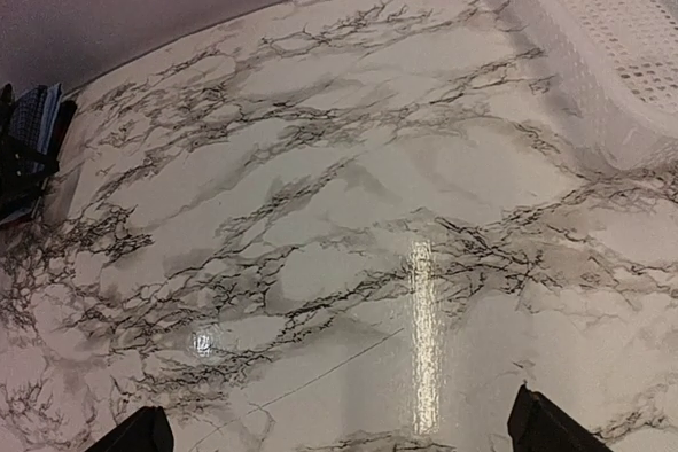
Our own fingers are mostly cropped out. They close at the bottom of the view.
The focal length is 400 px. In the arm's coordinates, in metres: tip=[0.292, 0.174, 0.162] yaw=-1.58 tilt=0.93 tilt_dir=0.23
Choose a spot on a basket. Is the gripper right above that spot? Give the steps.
Basket: pixel (617, 24)
Going straight down, the gripper lands at: (406, 415)
Error right in the image ≈ 0.254 m
Error up in the image ≈ 0.311 m
Image right, in the arm's axes = (cos(yaw), sin(yaw)) = (cos(-1.58), sin(-1.58)) = (-0.009, -1.000)
Image up, in the arm's axes = (-sin(yaw), cos(yaw)) = (1.000, -0.009)
Move = error right × image right + error up × image up = 0.254 × (-0.009, -1.000) + 0.311 × (1.000, -0.009) = (0.309, -0.257) m
Goal = tip + move = (0.292, 0.174) + (0.309, -0.257) = (0.601, -0.083) m
Distance to move = √(0.309² + (-0.257)²) = 0.402 m
Lined up (within 0.02 m)? 0.402 ≥ 0.02, so no
